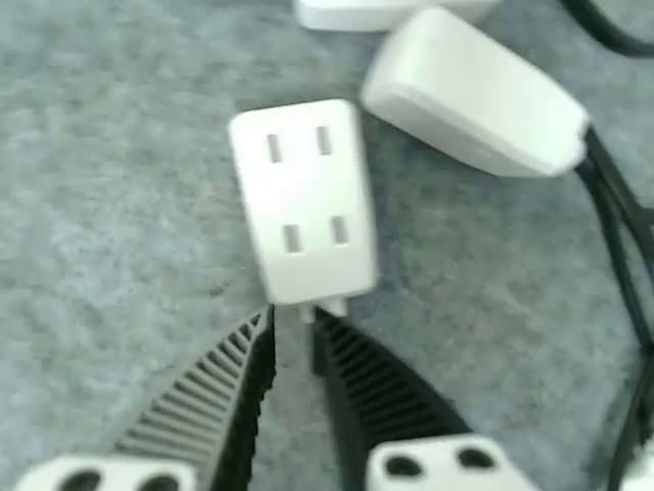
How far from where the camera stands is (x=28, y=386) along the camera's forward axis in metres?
0.13

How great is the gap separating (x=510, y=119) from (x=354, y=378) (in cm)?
7.0

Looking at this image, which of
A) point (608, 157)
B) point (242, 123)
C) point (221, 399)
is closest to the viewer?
point (221, 399)

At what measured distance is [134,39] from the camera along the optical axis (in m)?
0.12

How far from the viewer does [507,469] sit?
0.07 m

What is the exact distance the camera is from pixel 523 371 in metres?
0.15

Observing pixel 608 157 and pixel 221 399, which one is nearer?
pixel 221 399

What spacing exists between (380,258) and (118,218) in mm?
75

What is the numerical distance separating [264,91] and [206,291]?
5.8 cm

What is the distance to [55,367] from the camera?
5.10 inches

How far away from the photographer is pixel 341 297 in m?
0.14

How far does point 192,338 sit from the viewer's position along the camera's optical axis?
0.13m

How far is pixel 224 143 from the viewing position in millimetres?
127

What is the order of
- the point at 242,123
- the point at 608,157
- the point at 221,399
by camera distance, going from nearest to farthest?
1. the point at 221,399
2. the point at 242,123
3. the point at 608,157

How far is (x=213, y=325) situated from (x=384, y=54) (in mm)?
87

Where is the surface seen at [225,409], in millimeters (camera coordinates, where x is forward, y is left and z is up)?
(87, 19, -31)

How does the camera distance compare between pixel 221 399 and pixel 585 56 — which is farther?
pixel 585 56

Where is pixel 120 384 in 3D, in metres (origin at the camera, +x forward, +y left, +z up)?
(0.133, 0.059, -0.039)

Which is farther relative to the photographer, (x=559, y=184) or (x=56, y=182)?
(x=559, y=184)

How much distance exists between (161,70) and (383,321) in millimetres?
95

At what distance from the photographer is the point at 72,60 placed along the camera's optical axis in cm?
11.8

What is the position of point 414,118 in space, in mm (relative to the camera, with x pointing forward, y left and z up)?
(116, -22, 32)
